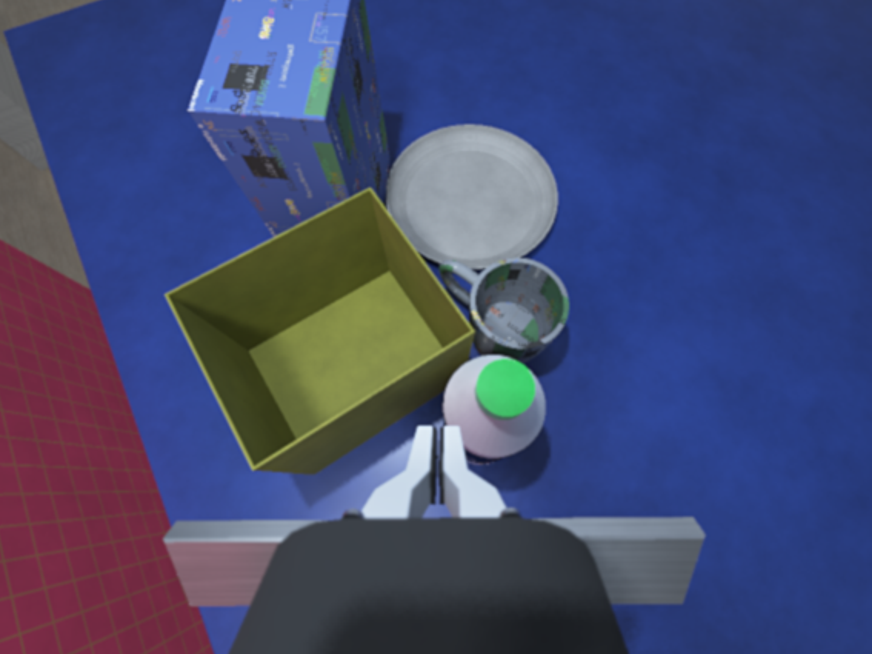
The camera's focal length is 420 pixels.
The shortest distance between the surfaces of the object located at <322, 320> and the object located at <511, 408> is 0.5 inches.
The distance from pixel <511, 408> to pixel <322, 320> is 9.3 inches.
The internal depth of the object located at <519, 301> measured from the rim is 2.5 inches.
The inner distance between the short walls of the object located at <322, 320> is 5.8 inches.
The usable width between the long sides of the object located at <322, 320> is 4.9 inches.
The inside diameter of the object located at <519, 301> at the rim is 2.6 inches.
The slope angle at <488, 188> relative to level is 0°.
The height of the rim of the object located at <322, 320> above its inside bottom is 4.6 inches.
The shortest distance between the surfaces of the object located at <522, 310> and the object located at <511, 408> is 0.8 inches.
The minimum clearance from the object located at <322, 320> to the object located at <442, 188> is 1.0 inches.
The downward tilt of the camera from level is 69°.
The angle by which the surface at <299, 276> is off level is 90°.
